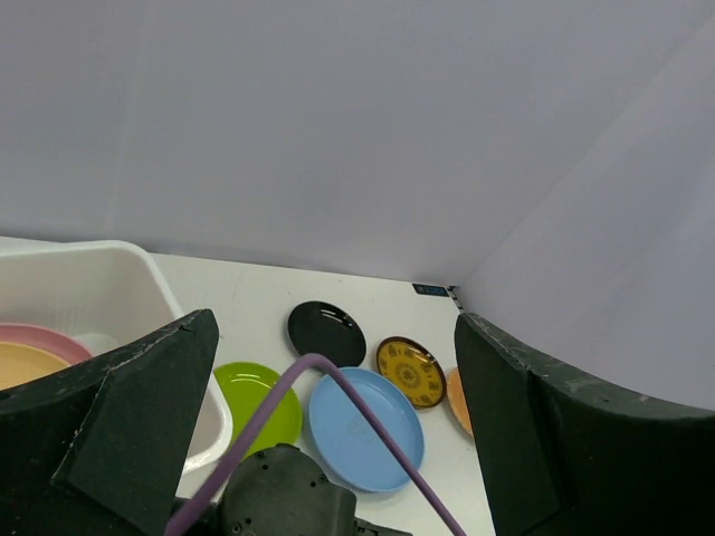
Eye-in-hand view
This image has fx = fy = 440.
> What's the z-distance of the spot at pixel (x=344, y=299) from the camera (cm)? No need to be exact. Just the number.
88
> Is the spot at pixel (x=540, y=506) farther from the camera than the spot at pixel (x=674, y=120)? (Y/N)
N
> Please determine how far apart the spot at pixel (x=540, y=506) and the spot at pixel (x=406, y=74) are. Report lengths in cm. No need to be exact. Just the number.
65
> Camera-to-spot at pixel (x=645, y=373) range (cm)? No need to be exact. Just the number.
77
> What distance separates the spot at pixel (x=559, y=290) from the camera (cm)? No need to be exact. Just the number.
91
> How far from the camera would you say the spot at pixel (x=406, y=74) is (cm)? No need to be exact. Just the number.
64
